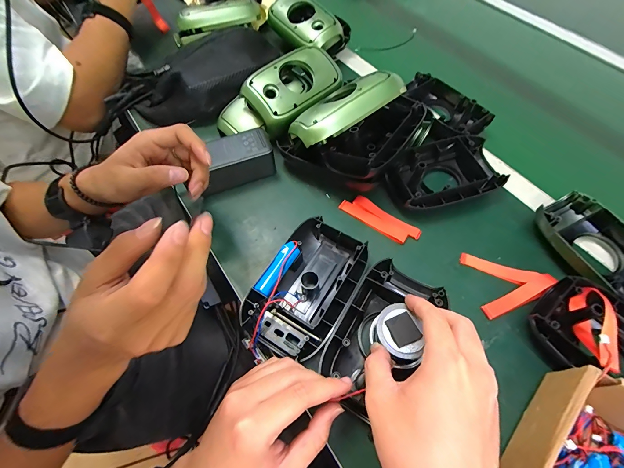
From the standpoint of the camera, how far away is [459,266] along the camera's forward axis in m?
0.374

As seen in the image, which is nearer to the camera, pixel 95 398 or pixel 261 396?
pixel 261 396

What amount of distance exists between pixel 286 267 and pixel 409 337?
0.147m

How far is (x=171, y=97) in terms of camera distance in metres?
0.501

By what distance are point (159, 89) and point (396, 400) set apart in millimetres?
567

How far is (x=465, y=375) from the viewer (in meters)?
0.191

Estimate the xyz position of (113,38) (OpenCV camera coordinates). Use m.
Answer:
(-0.353, -0.346, 0.527)

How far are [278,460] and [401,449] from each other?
96mm

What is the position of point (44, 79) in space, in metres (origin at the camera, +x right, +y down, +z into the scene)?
(-0.402, -0.232, 0.447)

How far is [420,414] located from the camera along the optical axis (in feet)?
0.615

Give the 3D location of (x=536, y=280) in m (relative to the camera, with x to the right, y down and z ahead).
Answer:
(0.268, 0.055, 0.354)

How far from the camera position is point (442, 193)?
1.297 feet

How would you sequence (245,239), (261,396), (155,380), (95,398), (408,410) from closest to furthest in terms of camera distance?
(408,410)
(261,396)
(95,398)
(245,239)
(155,380)

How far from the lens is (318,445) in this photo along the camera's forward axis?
23.3cm

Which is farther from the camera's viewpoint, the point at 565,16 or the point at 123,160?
the point at 565,16

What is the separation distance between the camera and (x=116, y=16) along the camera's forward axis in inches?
21.04

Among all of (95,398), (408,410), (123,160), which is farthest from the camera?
(123,160)

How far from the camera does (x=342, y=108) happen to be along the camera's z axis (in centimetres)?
37.4

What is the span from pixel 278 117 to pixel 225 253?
209 millimetres

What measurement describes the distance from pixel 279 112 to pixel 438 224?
274mm

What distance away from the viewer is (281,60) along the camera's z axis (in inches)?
17.03

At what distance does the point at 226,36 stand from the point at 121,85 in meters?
0.206

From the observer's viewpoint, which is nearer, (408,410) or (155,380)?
(408,410)
